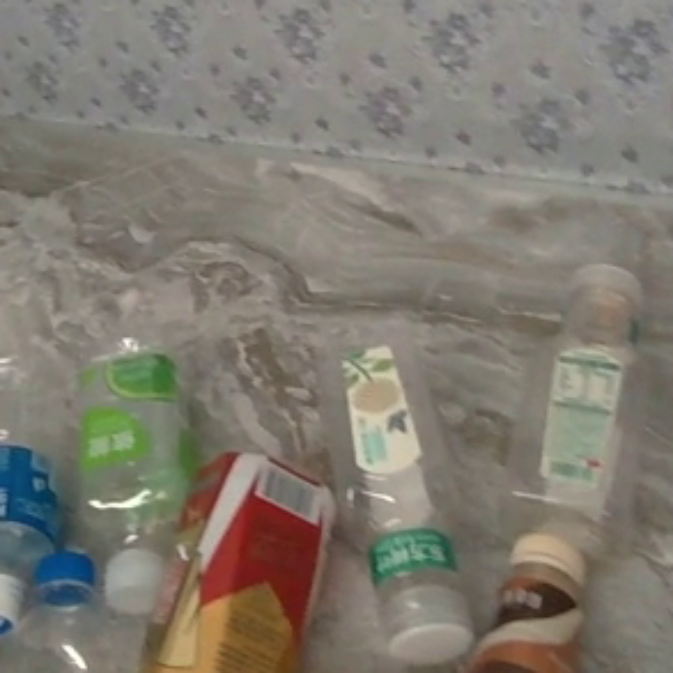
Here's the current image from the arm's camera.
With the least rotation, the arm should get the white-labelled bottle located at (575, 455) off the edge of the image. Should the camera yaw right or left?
Left.
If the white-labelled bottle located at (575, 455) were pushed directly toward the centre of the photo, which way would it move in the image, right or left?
Left.
